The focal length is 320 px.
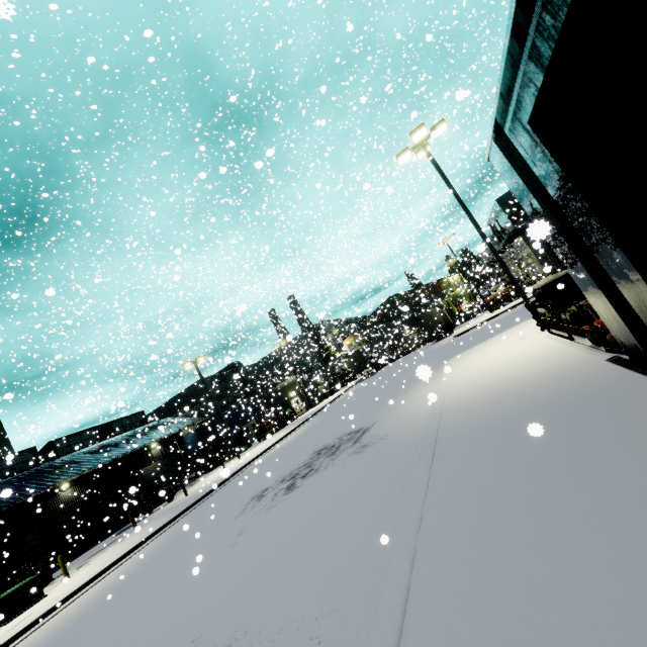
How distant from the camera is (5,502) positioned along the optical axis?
74.7 ft

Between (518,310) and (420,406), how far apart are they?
19.6 m

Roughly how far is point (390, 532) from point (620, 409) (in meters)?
3.93

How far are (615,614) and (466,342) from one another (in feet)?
81.2

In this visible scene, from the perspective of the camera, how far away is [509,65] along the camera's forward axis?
4.19 meters

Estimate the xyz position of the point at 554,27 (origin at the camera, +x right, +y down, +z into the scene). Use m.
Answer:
(2.43, -3.11, 3.40)

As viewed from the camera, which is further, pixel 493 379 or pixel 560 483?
pixel 493 379

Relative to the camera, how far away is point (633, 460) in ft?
11.9

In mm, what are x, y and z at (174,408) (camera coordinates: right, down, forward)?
(-19633, 11247, 42594)

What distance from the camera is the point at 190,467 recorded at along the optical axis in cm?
4116

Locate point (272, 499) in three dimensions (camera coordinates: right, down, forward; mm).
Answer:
(-1775, 6135, 11250)

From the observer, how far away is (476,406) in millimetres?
8312

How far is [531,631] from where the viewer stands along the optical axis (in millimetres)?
2510

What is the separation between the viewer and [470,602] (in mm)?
3033

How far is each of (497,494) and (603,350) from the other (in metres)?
5.30

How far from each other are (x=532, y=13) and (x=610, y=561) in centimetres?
544

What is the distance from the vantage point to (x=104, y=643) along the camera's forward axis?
7.21 m

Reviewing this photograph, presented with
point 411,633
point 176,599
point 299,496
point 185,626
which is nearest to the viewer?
point 411,633

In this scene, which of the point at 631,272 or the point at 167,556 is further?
the point at 167,556

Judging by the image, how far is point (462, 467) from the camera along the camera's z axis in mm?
5609

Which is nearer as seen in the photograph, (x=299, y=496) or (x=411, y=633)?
(x=411, y=633)

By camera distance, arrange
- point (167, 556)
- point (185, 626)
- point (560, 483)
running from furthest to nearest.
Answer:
point (167, 556)
point (185, 626)
point (560, 483)

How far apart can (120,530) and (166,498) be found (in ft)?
16.3
